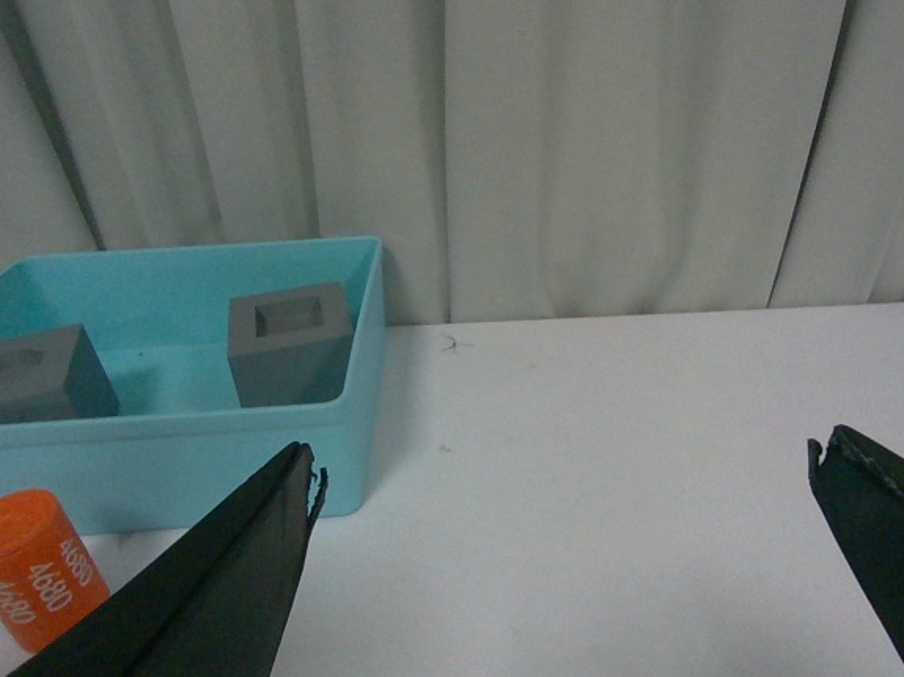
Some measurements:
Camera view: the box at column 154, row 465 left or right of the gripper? left
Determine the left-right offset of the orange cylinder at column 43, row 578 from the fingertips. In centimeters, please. left 23.6 centimeters
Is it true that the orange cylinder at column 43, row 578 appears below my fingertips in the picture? yes
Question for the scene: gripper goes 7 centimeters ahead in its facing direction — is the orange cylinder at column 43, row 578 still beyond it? yes
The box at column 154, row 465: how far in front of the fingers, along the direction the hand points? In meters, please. ~0.198 meters
